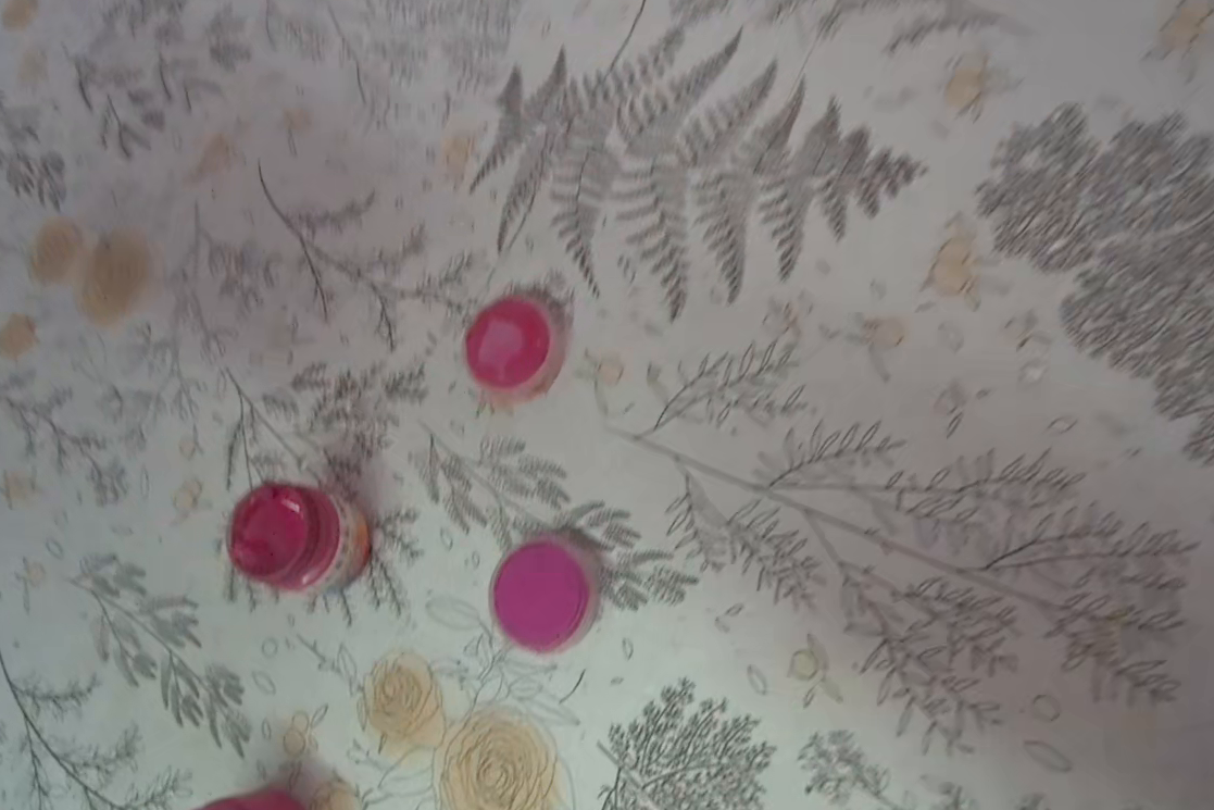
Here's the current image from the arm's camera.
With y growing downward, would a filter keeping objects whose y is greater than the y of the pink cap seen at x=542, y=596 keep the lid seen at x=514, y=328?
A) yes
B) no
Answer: B
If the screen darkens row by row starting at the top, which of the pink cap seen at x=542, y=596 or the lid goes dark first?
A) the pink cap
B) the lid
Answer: B
